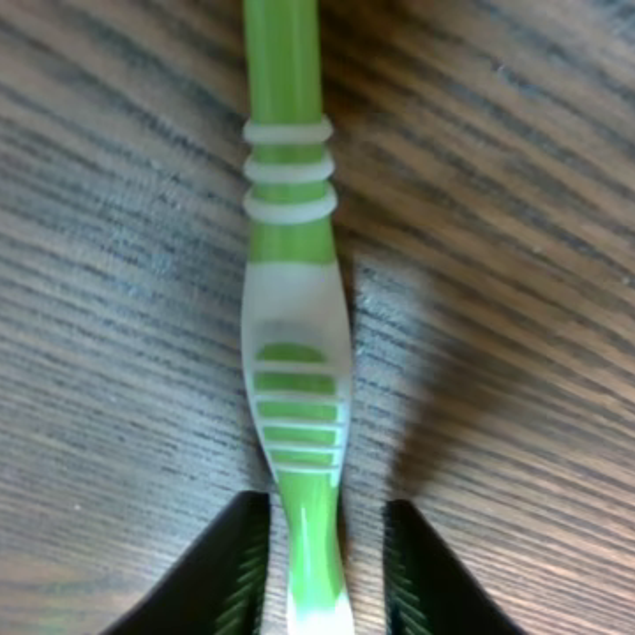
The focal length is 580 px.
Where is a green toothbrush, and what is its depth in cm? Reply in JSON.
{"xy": [295, 318], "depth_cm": 6.3}
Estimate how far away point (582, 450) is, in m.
0.088
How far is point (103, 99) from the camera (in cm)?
5.9
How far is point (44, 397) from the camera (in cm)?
8.8
